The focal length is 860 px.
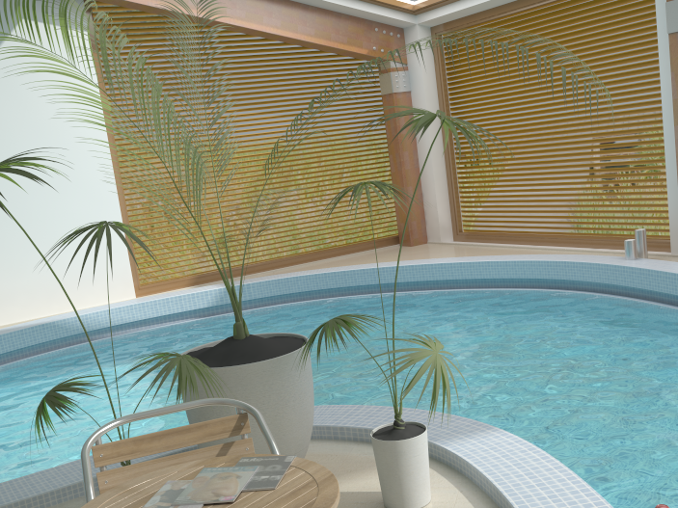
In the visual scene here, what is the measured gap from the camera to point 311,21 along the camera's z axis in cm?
1146

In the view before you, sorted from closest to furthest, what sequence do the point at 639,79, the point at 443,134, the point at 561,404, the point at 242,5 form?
the point at 561,404
the point at 639,79
the point at 242,5
the point at 443,134

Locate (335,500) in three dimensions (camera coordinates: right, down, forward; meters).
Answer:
(-0.01, 0.60, 2.06)

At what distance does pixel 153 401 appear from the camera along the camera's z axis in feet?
22.5

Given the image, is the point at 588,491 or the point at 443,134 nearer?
the point at 588,491

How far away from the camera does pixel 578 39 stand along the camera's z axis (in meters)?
10.1

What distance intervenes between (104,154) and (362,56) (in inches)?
151

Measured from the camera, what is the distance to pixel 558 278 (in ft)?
29.8

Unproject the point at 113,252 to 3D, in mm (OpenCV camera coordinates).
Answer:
(-2780, -20, 10603)

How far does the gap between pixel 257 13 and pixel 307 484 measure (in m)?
9.66

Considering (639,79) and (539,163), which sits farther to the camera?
(539,163)

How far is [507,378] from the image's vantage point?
20.4 ft

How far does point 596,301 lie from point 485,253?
2.58 m

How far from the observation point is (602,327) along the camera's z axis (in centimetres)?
733

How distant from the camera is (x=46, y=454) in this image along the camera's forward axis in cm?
587

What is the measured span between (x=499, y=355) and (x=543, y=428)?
1802 millimetres

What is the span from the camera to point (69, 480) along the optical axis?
14.1ft

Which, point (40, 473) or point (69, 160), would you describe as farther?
point (69, 160)

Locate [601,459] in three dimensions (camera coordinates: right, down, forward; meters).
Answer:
(1.41, 1.10, 4.51)

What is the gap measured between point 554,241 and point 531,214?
6.69 meters

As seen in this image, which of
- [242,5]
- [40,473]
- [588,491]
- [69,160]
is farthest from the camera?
[242,5]

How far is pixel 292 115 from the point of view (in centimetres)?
1226

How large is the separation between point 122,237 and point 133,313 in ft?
23.2
